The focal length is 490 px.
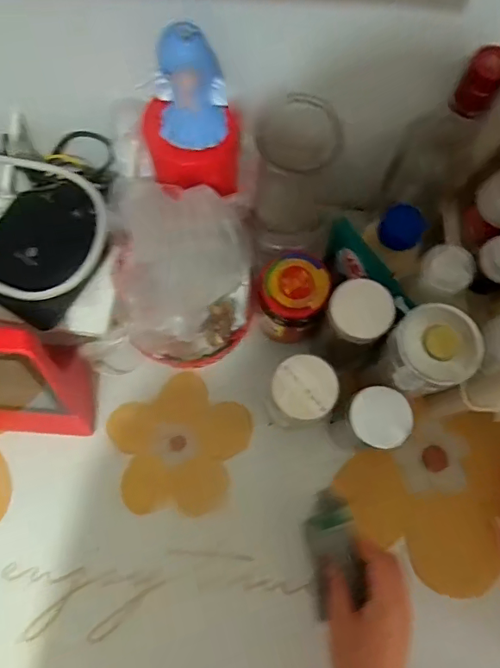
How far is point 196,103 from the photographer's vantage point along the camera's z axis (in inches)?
15.69

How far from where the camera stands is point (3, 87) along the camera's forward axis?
594 mm

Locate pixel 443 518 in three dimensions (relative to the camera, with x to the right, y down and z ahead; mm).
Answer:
(217, 206, 551)

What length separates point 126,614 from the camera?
52.0 centimetres

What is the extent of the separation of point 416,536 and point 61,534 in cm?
39.7

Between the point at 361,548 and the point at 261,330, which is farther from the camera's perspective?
the point at 261,330

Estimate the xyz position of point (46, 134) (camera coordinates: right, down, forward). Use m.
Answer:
(-0.267, -0.261, 0.643)

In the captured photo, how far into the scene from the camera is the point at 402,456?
57.0cm

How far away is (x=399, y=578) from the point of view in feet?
1.376

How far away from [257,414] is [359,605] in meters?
0.216

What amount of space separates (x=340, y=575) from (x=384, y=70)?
1.511 ft

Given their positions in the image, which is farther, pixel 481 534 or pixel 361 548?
pixel 481 534

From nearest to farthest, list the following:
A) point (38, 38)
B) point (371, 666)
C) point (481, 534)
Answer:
point (371, 666)
point (481, 534)
point (38, 38)

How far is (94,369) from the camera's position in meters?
0.573

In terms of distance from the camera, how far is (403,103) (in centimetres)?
46.9

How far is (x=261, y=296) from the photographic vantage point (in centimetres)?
49.9

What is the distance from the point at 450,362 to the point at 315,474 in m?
0.222

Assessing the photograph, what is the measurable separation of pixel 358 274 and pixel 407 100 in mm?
168

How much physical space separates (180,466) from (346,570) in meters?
0.217

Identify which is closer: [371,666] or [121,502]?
[371,666]

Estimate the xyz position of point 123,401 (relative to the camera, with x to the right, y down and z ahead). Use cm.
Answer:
(-15.0, 8.0, 58.4)

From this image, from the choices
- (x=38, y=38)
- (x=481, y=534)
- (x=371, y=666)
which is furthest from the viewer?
(x=38, y=38)

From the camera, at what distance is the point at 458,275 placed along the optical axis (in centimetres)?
41.4
